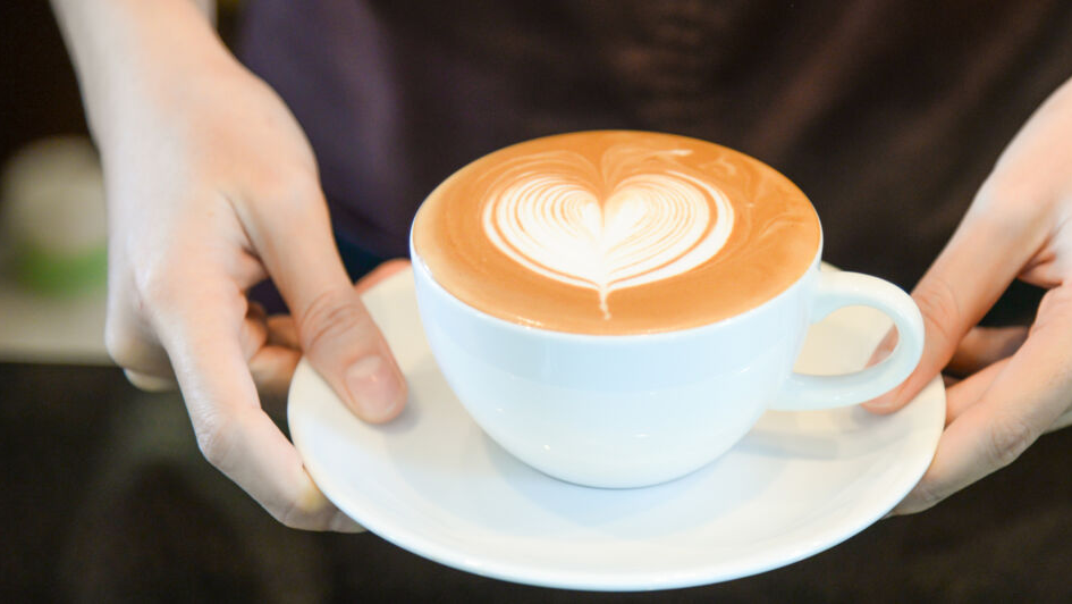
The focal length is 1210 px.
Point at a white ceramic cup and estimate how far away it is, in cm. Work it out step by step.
Pixel: (652, 378)
Edge pixels: (457, 393), (920, 355)
Size in the image = √((920 - 457)² + (393 - 355)²) = 465 px
Actual size ≈ 11.0 cm
Distance = focal length · actual size / size in the image = 1210 · 11.0 / 465 = 28.6 cm
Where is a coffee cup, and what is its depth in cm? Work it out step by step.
Pixel: (634, 301)
Edge pixels: (415, 278), (920, 335)
Size in the image = √((920 - 415)² + (335 - 278)²) = 508 px
Actual size ≈ 12.4 cm
Distance = focal length · actual size / size in the image = 1210 · 12.4 / 508 = 29.5 cm
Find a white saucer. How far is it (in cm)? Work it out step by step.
Pixel: (605, 525)
Edge pixels: (309, 469), (917, 479)
Size in the image = √((917 - 309)² + (479 - 469)²) = 608 px
Actual size ≈ 15.4 cm
Distance = focal length · actual size / size in the image = 1210 · 15.4 / 608 = 30.6 cm
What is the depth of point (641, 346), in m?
0.27
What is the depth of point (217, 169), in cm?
34.7
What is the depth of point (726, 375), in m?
0.28
